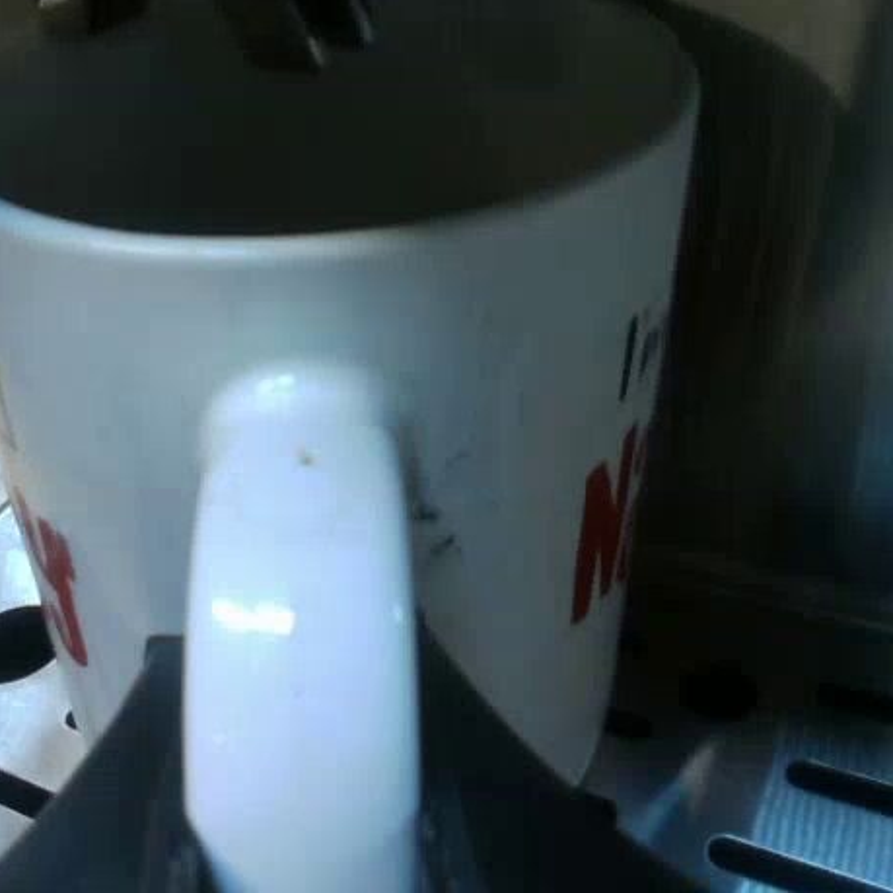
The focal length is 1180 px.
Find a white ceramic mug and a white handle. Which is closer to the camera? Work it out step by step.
White ceramic mug: pixel (310, 337), depth ≈ 10.4 cm
White handle: pixel (302, 767), depth ≈ 8.2 cm
Comparison: 8.2 < 10.4
Answer: white handle
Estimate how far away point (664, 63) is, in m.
0.126
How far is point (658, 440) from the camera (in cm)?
18.1
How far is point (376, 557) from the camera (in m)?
0.090
